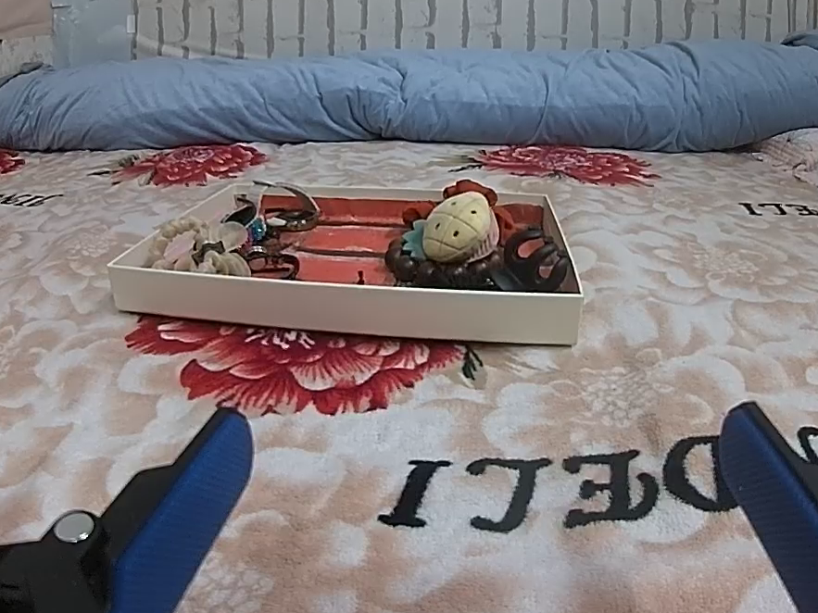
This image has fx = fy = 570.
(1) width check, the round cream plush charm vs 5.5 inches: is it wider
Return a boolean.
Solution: false
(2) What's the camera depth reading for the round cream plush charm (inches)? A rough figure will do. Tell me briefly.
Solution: I'd say 16 inches.
